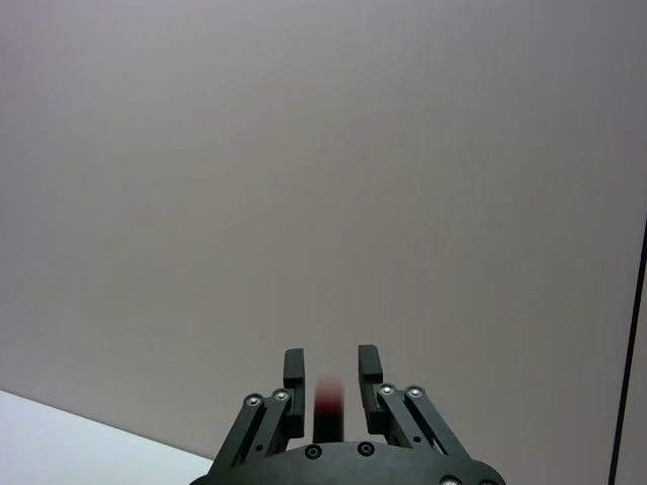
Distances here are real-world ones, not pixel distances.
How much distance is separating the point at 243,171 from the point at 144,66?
172 mm

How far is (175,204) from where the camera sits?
0.448 metres

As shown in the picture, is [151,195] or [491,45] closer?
[491,45]

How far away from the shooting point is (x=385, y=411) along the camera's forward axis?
0.134 m

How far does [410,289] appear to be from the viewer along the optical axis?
37.2 cm

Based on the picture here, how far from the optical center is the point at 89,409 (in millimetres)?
507

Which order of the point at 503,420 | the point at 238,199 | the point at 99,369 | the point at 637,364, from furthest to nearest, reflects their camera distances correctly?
the point at 99,369
the point at 238,199
the point at 503,420
the point at 637,364

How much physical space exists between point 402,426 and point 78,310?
1.656ft

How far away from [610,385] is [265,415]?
32.0 centimetres

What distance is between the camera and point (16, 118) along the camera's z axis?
51.1 cm

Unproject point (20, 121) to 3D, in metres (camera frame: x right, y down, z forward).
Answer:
(-0.390, -0.157, 0.509)

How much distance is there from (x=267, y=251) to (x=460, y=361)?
215 millimetres

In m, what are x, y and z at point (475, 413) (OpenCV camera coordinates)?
(0.137, 0.154, 0.357)

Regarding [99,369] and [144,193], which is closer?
[144,193]

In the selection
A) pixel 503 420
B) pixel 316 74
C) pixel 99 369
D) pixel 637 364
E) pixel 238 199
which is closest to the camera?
pixel 637 364

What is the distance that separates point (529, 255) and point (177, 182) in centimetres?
36.3

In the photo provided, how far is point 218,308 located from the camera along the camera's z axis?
1.454 ft

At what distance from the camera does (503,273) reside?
1.127 ft

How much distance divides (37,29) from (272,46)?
1.053 feet

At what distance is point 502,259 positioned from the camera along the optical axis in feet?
1.126

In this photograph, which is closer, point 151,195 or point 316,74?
point 316,74

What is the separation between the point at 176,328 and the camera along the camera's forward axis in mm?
462

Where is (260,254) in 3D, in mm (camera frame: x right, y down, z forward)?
(-66, 12, 422)
